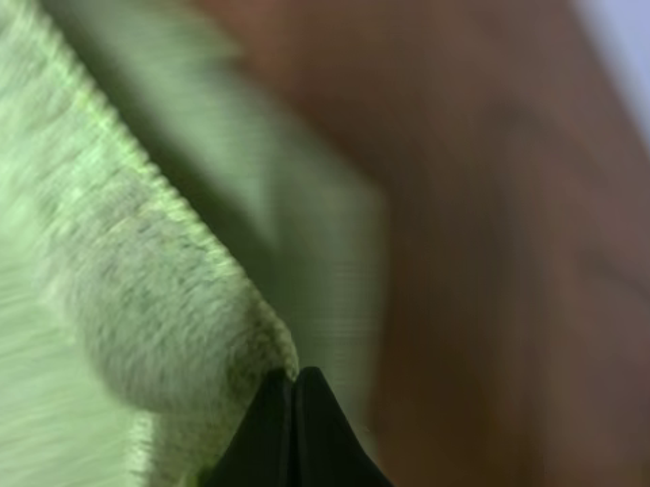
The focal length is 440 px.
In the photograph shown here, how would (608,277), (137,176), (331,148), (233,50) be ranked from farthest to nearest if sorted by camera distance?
(608,277) > (331,148) > (233,50) > (137,176)

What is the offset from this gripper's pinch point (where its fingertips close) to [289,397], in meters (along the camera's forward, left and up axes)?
(-0.016, -0.002, 0.007)

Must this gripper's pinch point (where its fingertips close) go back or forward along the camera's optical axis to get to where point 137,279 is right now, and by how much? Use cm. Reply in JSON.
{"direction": "forward", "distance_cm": 3.8}

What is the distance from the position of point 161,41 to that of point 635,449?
1.156 ft

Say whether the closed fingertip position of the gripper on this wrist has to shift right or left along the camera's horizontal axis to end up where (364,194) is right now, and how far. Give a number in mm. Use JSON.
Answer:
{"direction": "right", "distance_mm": 25}

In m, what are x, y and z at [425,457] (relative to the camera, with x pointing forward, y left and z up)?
(0.202, -0.045, -0.097)

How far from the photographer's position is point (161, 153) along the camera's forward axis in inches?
5.90

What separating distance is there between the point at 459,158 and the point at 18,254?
186 mm

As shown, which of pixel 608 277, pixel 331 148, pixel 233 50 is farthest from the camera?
pixel 608 277

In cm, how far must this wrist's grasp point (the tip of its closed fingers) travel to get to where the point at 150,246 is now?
6.7

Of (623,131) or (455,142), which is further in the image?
(623,131)

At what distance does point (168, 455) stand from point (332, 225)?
0.101 m

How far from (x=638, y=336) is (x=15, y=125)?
352 mm

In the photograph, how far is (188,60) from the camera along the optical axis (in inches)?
5.87

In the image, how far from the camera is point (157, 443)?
0.448 feet

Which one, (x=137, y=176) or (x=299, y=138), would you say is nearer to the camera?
(x=137, y=176)

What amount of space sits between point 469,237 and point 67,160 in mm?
174

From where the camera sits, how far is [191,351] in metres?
0.134

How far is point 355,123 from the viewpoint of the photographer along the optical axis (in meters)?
0.183

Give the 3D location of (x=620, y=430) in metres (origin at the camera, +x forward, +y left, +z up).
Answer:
(0.285, -0.181, -0.115)

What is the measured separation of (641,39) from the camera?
0.272m

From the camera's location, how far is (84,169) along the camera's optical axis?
0.416 ft

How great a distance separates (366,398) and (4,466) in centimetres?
12.8

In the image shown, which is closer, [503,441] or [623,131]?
[503,441]

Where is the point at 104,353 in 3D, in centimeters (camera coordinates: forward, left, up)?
(13.3, 7.0, -3.5)

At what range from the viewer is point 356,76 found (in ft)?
0.604

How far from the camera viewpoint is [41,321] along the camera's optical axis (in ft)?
0.418
